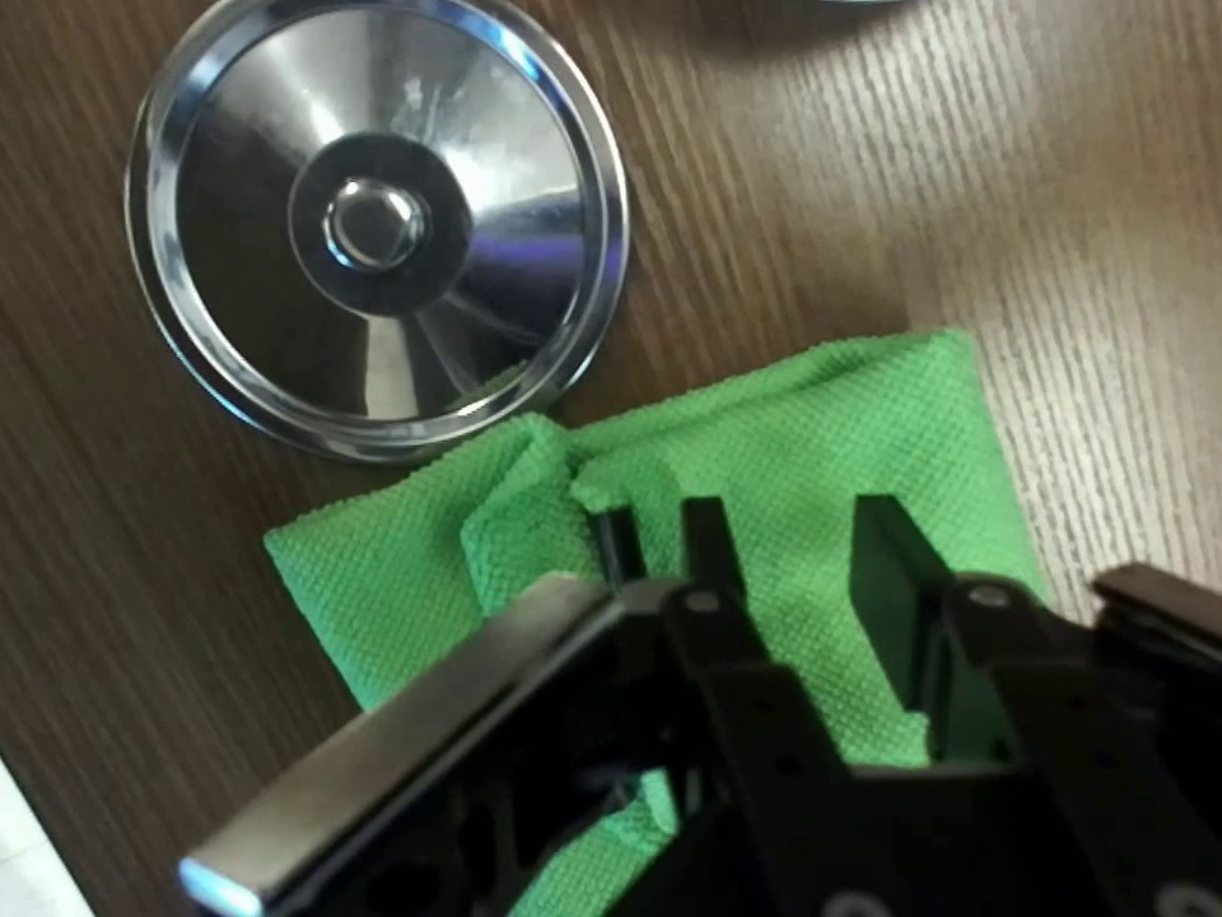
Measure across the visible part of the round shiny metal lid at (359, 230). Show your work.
True span ≈ 10.0 cm
Edge pixels: (129, 230), (626, 230)
Span in pixels = 626 − 129 = 497 px
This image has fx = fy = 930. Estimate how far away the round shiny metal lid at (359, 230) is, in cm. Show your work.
Distance = focal length × true span ÷ span in pixels = 930 × 10.0 ÷ 497 = 18.7 cm
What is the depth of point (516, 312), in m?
0.194
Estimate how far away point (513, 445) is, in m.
0.178
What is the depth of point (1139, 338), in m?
0.201
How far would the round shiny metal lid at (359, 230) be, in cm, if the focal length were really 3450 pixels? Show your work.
Distance = focal length × true span ÷ span in pixels = 3450 × 10.0 ÷ 497 = 69.4 cm
